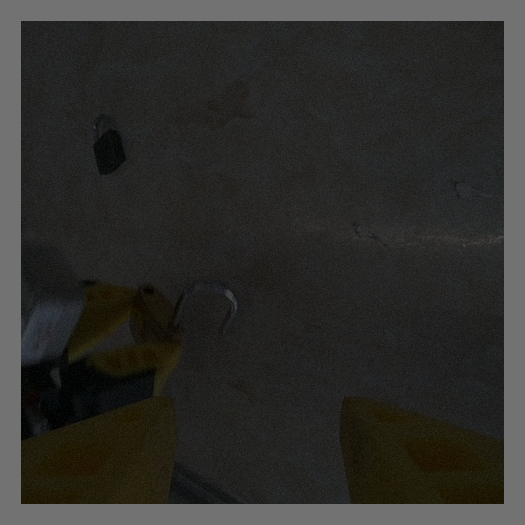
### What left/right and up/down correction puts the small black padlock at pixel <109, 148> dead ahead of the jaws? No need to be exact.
The offset is 13 cm left and 2 cm up.

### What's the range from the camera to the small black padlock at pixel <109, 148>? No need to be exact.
Depth: 34 cm.

